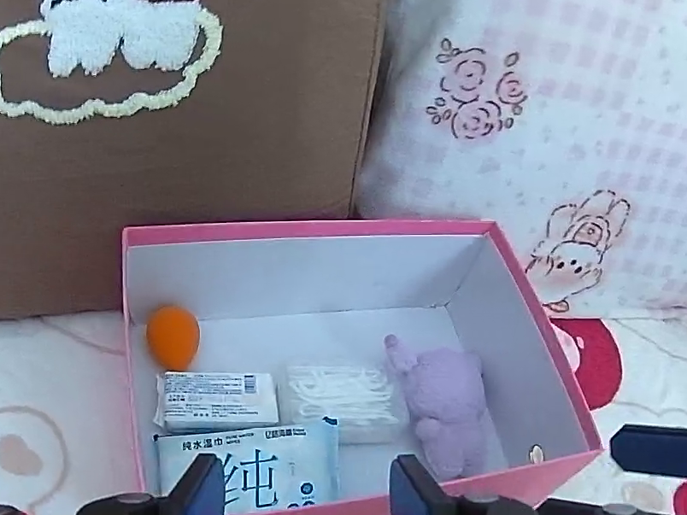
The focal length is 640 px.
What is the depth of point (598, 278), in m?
0.57
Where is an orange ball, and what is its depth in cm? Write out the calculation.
Pixel: (173, 330)
Endpoints: (173, 305), (173, 371)
Size in pixels = 371 - 305 = 66 px
Physical size ~ 4.8 cm
Distance = focal length * physical size / size in pixels = 640 * 4.8 / 66 = 46.5 cm
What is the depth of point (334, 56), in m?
0.40
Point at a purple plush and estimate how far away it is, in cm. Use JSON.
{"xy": [444, 384], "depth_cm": 46.1}
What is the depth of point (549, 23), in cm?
39.7
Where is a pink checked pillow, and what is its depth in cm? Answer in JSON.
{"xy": [667, 137], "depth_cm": 47.6}
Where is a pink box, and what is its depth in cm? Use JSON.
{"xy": [273, 292], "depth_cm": 50.0}
